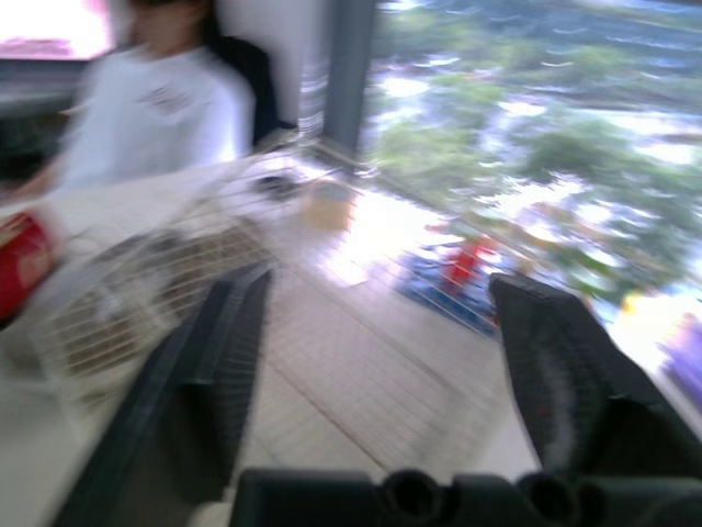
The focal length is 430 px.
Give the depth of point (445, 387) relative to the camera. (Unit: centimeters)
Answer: 39.4 centimeters.
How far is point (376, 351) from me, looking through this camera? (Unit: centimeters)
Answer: 42.5 centimeters.
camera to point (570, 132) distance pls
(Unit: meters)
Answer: 0.839 meters.
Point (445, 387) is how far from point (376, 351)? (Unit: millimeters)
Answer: 74 millimeters.
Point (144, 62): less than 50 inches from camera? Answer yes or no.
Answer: Yes.
